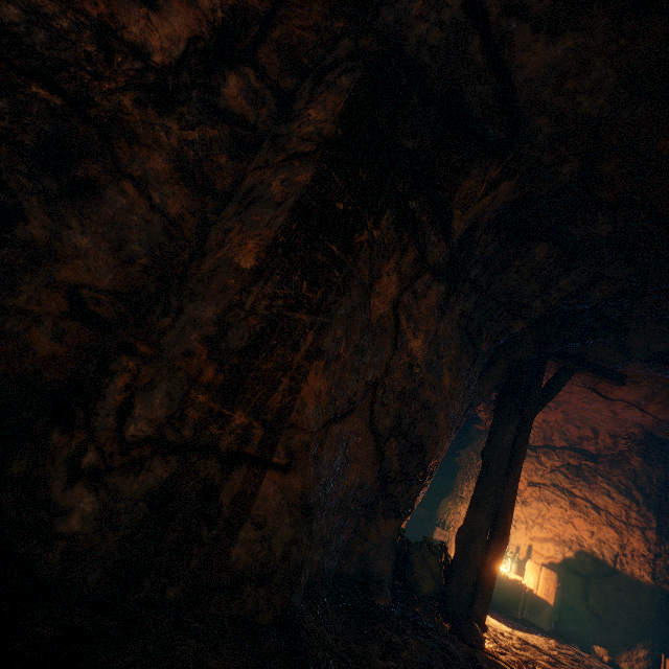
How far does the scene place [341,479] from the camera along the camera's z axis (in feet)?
10.6

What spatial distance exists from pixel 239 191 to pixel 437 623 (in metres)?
5.22

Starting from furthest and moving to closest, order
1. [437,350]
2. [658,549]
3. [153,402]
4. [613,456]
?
[613,456] > [658,549] > [437,350] > [153,402]

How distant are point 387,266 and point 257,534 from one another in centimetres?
232

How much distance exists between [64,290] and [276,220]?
1.75 m

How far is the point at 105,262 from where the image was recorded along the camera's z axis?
2.75m

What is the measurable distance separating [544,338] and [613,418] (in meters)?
4.32

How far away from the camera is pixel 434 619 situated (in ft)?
13.5

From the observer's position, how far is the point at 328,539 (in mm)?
3137

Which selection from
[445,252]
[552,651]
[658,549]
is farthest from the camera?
[658,549]

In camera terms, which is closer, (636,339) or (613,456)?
(636,339)

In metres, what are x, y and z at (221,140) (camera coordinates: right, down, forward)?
(-1.06, -1.80, 3.11)

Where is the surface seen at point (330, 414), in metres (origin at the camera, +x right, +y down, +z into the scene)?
(-0.03, 0.66, 2.77)

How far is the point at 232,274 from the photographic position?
223cm

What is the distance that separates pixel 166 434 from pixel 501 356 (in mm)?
4833

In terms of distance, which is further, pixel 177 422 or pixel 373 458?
pixel 373 458

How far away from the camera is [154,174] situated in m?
2.91

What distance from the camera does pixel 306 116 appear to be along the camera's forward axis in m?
2.95

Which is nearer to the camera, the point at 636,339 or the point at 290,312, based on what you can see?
the point at 290,312

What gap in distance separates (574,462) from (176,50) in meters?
10.7

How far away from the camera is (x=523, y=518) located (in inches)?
334

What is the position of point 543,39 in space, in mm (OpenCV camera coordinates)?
(1610, -2279, 2582)

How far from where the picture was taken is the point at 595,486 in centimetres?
785
